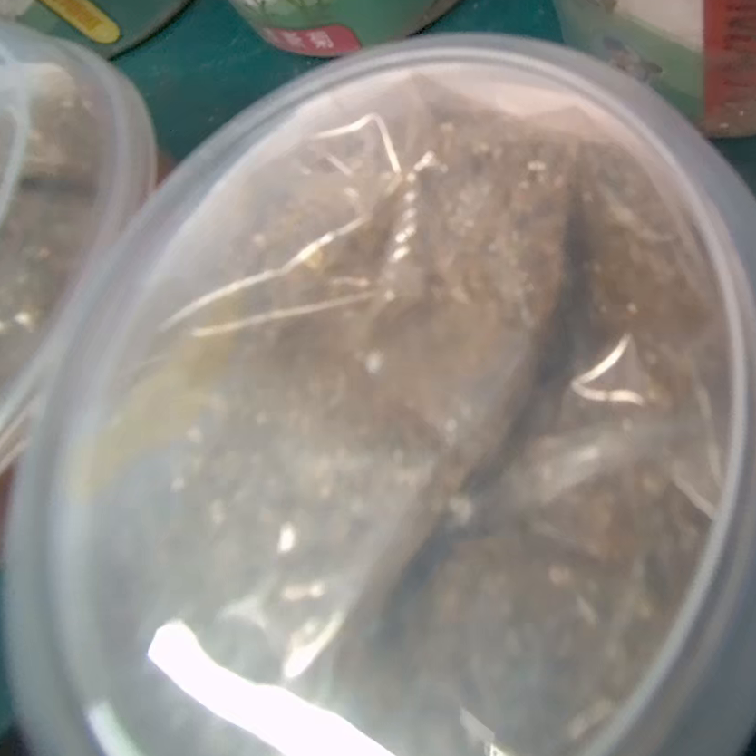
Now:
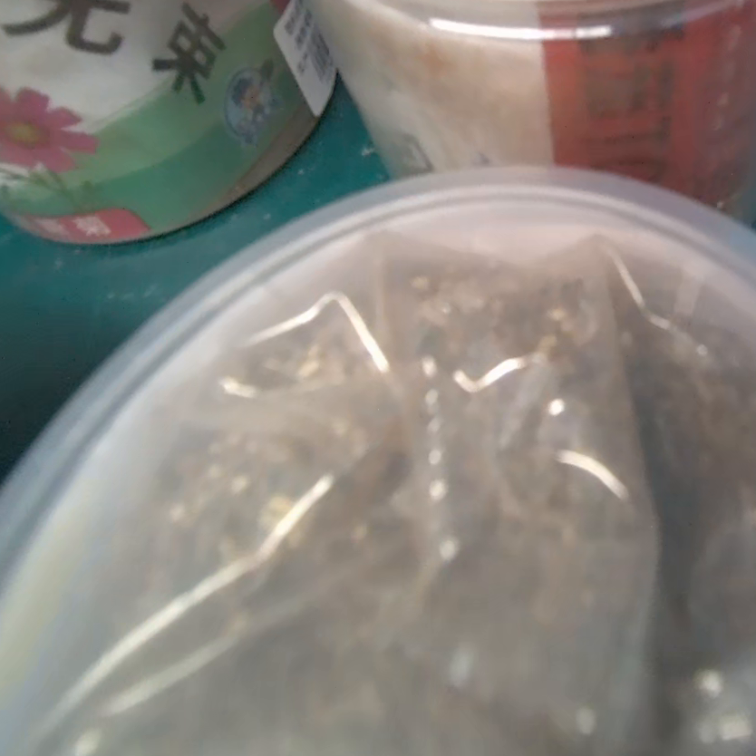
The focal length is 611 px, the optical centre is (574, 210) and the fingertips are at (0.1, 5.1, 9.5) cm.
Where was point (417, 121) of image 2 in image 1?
out of view
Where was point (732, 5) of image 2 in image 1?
out of view
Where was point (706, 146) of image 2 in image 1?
out of view
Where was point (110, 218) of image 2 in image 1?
[333, 33]
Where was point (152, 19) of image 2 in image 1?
out of view
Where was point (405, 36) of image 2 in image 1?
out of view
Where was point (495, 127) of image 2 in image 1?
out of view
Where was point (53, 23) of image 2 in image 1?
out of view
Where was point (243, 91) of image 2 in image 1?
out of view
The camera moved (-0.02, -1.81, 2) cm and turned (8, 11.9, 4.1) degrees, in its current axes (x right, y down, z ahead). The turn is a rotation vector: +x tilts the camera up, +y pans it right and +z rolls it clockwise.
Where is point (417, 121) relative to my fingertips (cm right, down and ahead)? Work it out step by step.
Same point in image 1: out of view, so can't triangulate
Estimated depth ~ 9.5 cm
Right of the camera = (x - centre x) * depth / focal length = (417 - 574) * 9.5 / 611 = -2.4 cm
Down from the camera = (y - centre y) * depth / focal length = (121 - 210) * 9.5 / 611 = -1.4 cm
From the fingertips = (right, down, depth) - fingertips = (-2.4, -1.4, 9.5) - (0.1, 5.1, 9.5) = (-2.5, -6.5, 0.0) cm
If I closed now, would that point be between the fingertips? no
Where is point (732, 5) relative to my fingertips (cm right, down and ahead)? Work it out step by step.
Same point in image 1: out of view, so can't triangulate
Estimated depth ~ 7.6 cm
Right of the camera ~ 2.0 cm
Down from the camera ~ -2.4 cm
From the fingertips = (right, down, depth) - fingertips = (2.0, -2.4, 7.6) - (0.1, 5.1, 9.5) = (1.9, -7.5, -1.9) cm
If I closed now, would that point be between the fingertips? no
